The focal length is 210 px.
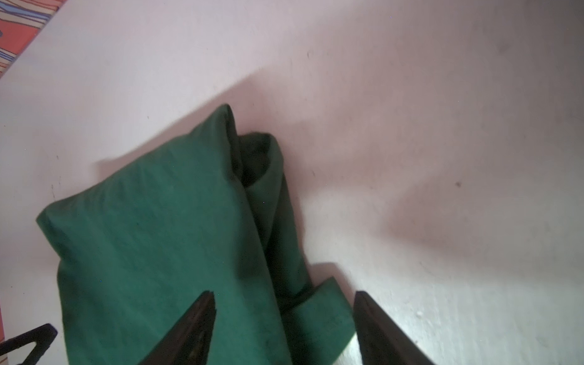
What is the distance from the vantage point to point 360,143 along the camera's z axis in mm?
124

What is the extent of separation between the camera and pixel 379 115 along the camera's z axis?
4.70 inches

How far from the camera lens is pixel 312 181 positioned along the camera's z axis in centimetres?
13.6

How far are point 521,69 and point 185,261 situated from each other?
0.196 m

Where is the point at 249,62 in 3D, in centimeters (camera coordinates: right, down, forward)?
(-3.1, -8.0, 14.8)

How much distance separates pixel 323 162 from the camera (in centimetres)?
13.3

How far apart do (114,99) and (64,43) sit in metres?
0.132

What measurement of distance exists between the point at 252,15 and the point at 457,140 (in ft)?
0.477

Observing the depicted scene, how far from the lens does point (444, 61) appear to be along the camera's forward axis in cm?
10.7

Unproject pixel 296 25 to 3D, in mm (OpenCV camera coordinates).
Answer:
(2, -93, 134)

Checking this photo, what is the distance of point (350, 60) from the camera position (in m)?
0.123

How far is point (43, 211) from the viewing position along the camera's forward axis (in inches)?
7.23

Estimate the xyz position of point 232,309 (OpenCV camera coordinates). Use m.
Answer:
(-0.035, 0.068, 0.120)

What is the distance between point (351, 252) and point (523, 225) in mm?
77

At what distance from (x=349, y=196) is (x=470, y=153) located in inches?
2.38

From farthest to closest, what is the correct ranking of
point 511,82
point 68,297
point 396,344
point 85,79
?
point 85,79, point 68,297, point 511,82, point 396,344

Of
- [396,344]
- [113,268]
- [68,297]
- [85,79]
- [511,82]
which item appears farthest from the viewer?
[85,79]

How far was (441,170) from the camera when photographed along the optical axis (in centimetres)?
11.0

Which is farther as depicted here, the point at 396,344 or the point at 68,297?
the point at 68,297

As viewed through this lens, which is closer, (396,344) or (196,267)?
(396,344)

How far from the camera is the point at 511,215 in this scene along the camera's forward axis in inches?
3.98

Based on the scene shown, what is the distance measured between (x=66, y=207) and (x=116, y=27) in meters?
0.172

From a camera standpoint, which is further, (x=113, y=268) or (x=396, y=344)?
(x=113, y=268)
